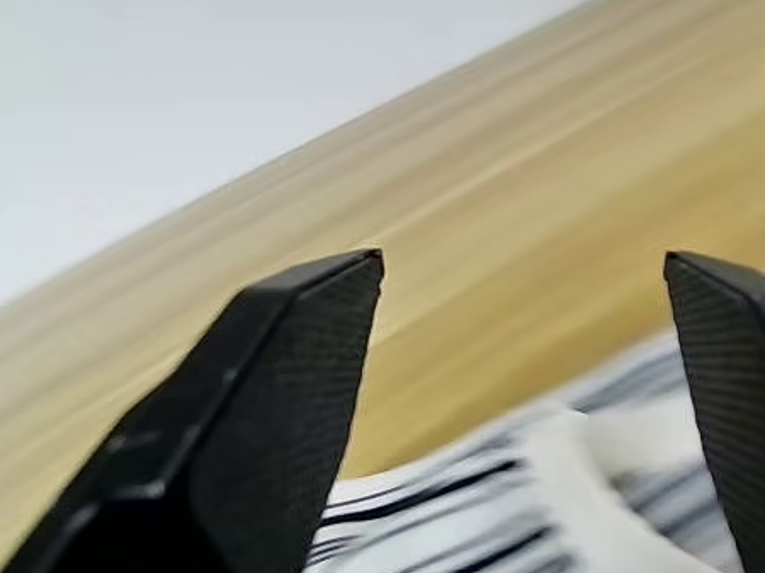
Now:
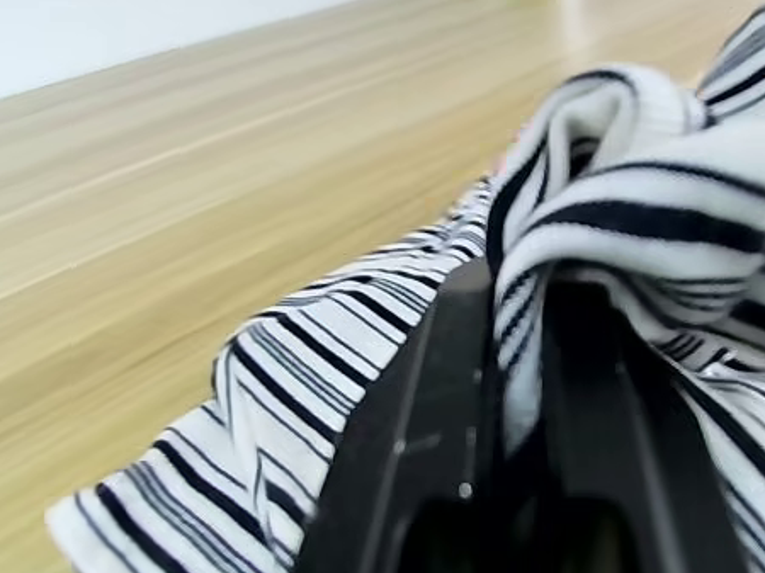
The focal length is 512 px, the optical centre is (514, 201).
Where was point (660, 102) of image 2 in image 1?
moved
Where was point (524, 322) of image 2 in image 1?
moved
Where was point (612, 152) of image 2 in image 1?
moved
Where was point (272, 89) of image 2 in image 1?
[542, 111]
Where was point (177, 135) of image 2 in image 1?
[467, 170]
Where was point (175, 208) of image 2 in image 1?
[495, 257]
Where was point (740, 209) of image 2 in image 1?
moved
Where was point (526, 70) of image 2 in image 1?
out of view
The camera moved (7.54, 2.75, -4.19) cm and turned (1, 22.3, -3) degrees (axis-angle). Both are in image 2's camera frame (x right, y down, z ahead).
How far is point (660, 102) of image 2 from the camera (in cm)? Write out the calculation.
Same point in image 1: it moved, so can't triangulate
Estimated depth: about 6.8 cm
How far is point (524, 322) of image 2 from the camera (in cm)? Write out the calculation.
Same point in image 1: it moved, so can't triangulate
Estimated depth: about 6.8 cm
